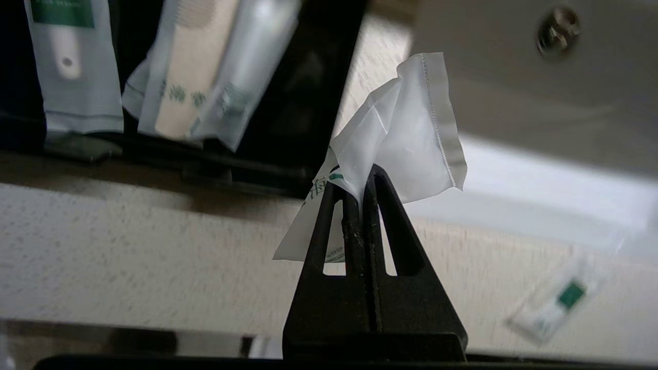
<question>What depth does the camera see the packet at pixel (x=406, y=129) at? In cm, please. No need to be exact. Leave out the unit.</question>
<answer>13</answer>
<question>What's the depth to the spot at pixel (x=498, y=34)? In cm, please. No need to be exact. Leave out the unit.</question>
<answer>37</answer>
<question>In terms of distance to the camera, which is greater: the spot at pixel (x=536, y=67) or the spot at pixel (x=367, y=79)?</question>
<answer>spot at pixel (x=536, y=67)</answer>
<question>How far away does the spot at pixel (x=204, y=217) sit from the point where this was shot? In cm, please. No need to be exact. Leave out the unit.</question>
<answer>25</answer>
<question>Is the spot at pixel (x=101, y=38) at less than 7 centimeters from the camera? True or false?</question>
<answer>false</answer>
<question>What's the distance to the spot at pixel (x=70, y=16) from the camera position? In cm, please. No need to be exact. Leave out the unit.</question>
<answer>17</answer>
<question>So how far away from us is the spot at pixel (x=625, y=272) in this picture? In cm, please. No need to be exact. Leave out the unit.</question>
<answer>34</answer>
<question>Can you estimate how far the packet at pixel (x=406, y=129) is from the spot at pixel (x=625, y=272)? In cm, please. No need to be exact. Leave out the unit.</question>
<answer>36</answer>
